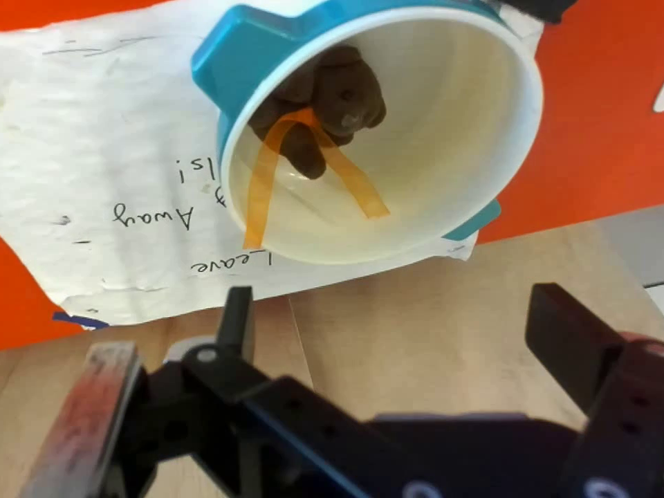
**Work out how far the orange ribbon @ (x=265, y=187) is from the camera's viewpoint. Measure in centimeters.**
The orange ribbon @ (x=265, y=187) sits about 22.2 cm away.

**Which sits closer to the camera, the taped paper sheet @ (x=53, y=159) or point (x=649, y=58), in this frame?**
The taped paper sheet @ (x=53, y=159), it seems.

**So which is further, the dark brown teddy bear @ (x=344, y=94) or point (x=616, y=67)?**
Point (x=616, y=67), I'd say.

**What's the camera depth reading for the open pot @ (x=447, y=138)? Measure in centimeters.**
The depth is 23.9 cm.

